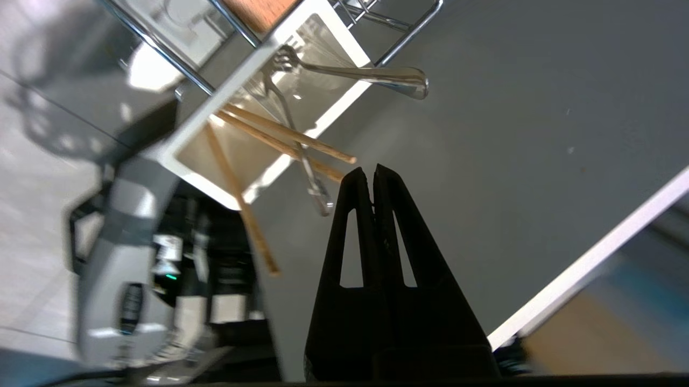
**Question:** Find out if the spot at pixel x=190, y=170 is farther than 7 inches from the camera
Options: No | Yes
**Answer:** Yes

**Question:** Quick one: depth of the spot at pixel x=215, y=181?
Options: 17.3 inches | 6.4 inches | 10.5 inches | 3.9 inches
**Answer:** 10.5 inches

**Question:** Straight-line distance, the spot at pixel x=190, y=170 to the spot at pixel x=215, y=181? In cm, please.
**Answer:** 2.3 centimetres.

